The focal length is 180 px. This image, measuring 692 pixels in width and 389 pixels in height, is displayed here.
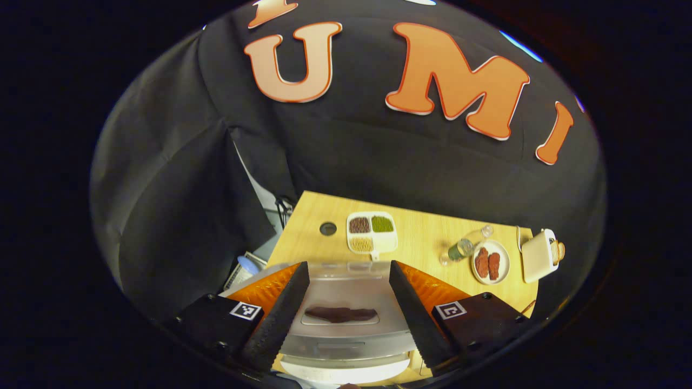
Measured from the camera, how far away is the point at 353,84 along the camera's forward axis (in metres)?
0.338

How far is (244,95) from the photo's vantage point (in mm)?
460

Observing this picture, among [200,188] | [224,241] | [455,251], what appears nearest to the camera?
[455,251]

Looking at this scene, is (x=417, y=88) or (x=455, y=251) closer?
(x=417, y=88)

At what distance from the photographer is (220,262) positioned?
689 mm

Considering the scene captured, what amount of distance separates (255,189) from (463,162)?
1036mm

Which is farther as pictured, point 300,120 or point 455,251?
point 300,120

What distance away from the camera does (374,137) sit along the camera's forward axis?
0.459 metres

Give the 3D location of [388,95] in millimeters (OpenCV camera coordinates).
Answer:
(103, -271, 335)

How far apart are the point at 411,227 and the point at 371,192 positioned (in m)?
0.212

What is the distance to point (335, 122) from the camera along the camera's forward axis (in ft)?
1.513

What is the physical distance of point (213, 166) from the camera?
1.853 ft

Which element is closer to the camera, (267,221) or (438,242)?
(438,242)

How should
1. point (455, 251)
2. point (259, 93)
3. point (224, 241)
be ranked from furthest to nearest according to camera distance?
point (224, 241)
point (259, 93)
point (455, 251)

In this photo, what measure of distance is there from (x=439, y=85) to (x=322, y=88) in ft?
0.967

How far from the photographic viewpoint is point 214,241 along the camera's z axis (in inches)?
25.09

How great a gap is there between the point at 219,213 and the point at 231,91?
61.6 cm

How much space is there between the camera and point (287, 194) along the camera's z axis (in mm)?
988

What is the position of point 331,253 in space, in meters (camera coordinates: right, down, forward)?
(-0.041, 0.198, 0.507)

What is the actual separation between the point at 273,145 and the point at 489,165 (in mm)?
819

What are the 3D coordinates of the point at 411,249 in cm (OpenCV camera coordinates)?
(20.5, 18.7, 48.4)

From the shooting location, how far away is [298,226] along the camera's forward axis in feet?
1.900

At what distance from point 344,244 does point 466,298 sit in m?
0.482
